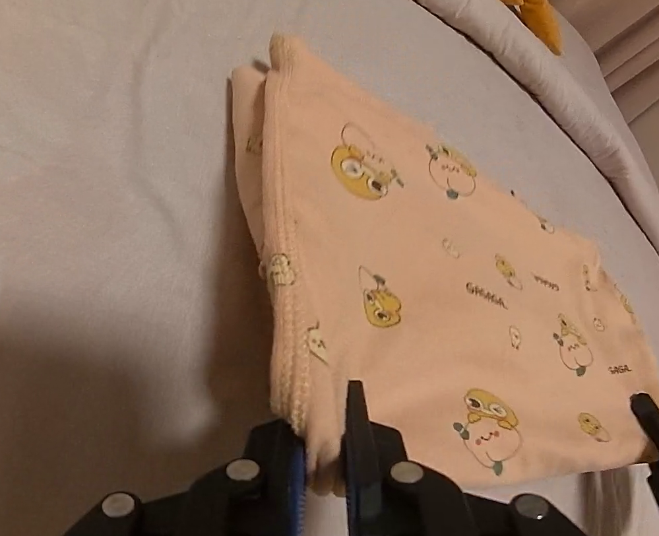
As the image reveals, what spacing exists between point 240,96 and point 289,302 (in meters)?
0.128

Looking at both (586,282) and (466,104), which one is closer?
(586,282)

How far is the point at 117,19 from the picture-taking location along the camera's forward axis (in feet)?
0.592

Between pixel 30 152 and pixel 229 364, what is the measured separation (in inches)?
4.66

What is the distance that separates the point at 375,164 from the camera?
0.724ft

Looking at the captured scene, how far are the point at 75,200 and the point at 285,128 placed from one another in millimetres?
104

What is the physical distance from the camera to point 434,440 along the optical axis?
152 mm

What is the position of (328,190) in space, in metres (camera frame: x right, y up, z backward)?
(0.000, 0.037, -0.189)

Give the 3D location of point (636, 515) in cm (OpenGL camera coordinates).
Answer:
(31.5, -24.4, -26.4)

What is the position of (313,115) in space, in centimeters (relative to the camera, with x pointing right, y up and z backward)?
(-0.9, 8.2, -20.9)

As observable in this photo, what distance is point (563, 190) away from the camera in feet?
1.461

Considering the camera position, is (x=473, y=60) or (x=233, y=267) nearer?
(x=233, y=267)

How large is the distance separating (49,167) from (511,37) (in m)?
0.616

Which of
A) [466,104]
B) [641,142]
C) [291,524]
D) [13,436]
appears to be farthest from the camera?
[641,142]

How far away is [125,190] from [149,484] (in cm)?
10.7

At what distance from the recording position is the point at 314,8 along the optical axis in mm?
307

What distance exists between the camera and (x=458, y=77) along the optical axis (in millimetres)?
408

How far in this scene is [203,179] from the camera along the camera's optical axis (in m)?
0.165

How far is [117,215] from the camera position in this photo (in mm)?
138

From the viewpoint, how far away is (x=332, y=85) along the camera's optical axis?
0.233 metres

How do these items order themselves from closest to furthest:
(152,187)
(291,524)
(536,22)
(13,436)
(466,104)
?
(291,524), (13,436), (152,187), (466,104), (536,22)

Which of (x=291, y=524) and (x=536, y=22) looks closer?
(x=291, y=524)

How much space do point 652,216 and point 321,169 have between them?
2.822 ft
